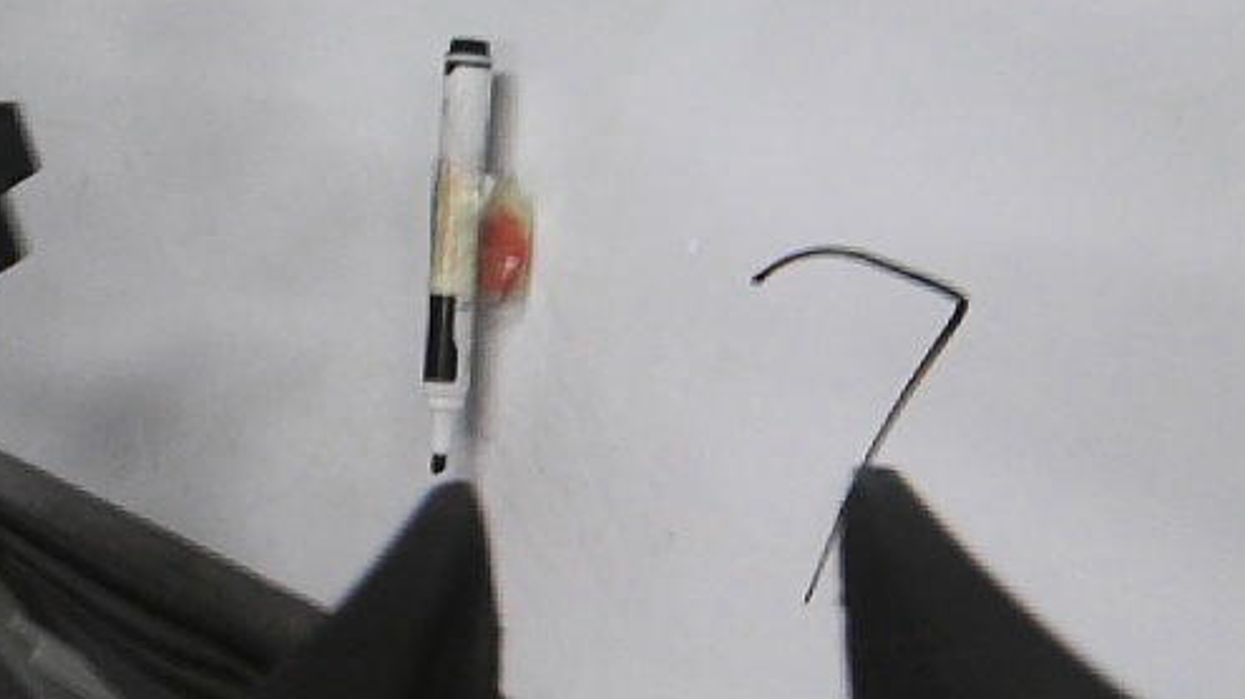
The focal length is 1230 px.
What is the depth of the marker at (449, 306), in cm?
41.4
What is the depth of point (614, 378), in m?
0.39
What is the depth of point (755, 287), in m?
0.36
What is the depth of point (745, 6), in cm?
36.4
